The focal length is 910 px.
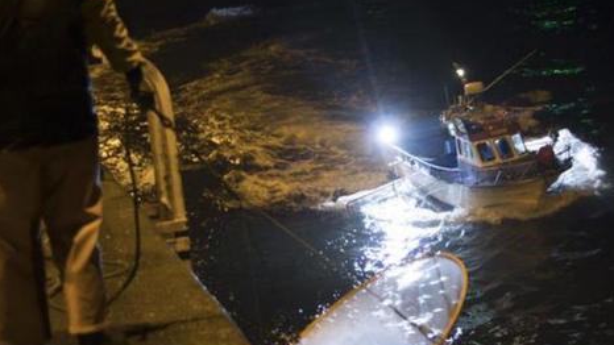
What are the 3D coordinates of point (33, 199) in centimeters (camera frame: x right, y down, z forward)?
(-116, 11, 405)

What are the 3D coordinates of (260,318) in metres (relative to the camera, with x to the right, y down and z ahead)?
(-0.73, 2.31, 14.65)

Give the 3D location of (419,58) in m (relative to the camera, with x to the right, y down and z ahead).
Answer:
(5.33, -5.41, 42.61)

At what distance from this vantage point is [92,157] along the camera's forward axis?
13.6ft

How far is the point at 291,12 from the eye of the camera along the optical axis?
201 feet

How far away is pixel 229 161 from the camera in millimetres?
23111

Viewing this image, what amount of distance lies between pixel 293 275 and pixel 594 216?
21.5ft

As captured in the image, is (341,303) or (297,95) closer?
(341,303)

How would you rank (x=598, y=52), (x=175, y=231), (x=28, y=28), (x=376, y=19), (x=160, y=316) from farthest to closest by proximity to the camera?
(x=376, y=19), (x=598, y=52), (x=175, y=231), (x=160, y=316), (x=28, y=28)

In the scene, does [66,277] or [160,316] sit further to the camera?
[160,316]

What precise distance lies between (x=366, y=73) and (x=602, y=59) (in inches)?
419

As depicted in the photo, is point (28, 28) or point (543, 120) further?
point (543, 120)

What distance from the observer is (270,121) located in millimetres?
27080

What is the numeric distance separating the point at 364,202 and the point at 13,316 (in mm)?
16122

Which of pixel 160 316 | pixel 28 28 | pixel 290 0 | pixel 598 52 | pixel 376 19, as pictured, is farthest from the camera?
pixel 290 0

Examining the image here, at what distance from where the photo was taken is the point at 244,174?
2203cm

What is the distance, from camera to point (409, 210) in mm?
19693

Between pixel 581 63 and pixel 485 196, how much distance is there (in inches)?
870

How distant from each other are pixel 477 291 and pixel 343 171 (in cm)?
761

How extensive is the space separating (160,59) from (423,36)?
16481 mm

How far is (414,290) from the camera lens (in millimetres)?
6875

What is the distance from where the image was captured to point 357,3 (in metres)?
68.6

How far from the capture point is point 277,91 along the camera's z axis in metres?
32.2
